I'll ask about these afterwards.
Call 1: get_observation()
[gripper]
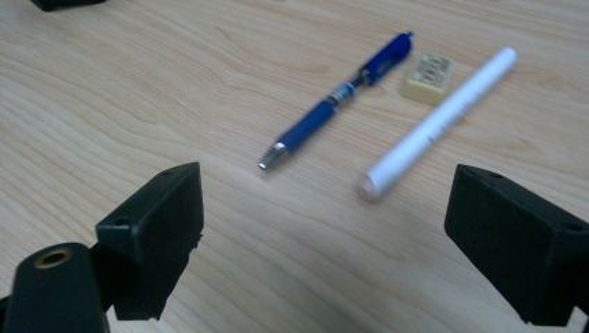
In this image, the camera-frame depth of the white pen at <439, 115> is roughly 7 inches.
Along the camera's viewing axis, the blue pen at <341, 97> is 7 inches out.
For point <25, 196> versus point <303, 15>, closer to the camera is point <25, 196>.
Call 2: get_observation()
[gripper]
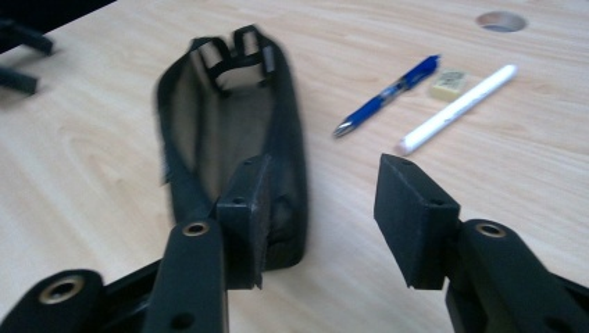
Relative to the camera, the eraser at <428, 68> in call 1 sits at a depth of 7 inches.
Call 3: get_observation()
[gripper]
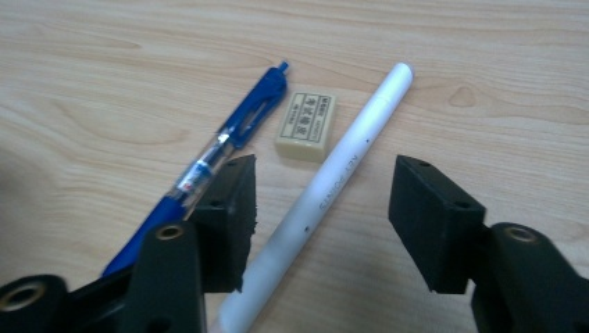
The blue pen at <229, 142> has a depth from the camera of 6 inches.
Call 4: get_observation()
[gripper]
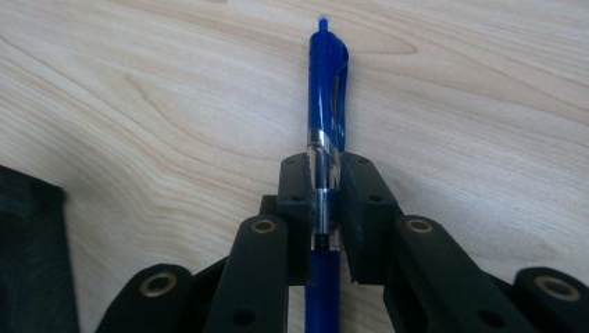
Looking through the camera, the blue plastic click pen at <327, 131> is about 4 inches away.
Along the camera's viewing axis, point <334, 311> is 3 inches out.
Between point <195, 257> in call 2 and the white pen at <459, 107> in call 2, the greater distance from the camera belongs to the white pen at <459, 107> in call 2.
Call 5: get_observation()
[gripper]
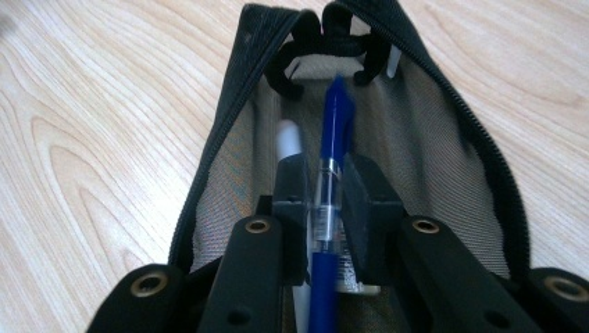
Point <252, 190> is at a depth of 6 inches.
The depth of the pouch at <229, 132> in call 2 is 11 inches.
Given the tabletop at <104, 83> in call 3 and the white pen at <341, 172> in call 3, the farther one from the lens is the tabletop.
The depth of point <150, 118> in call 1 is 7 inches.
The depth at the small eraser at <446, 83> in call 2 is 10 inches.
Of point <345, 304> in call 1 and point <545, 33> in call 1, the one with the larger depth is point <545, 33> in call 1.
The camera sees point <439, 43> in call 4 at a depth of 5 inches.
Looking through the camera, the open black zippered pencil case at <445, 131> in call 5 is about 6 inches away.
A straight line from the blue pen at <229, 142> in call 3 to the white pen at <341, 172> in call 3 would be 2 inches long.
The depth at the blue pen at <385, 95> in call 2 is 10 inches.
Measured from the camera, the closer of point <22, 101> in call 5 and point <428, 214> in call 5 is point <428, 214> in call 5.
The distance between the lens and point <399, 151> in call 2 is 9 inches.
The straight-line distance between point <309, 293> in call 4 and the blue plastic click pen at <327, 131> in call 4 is 2 inches.
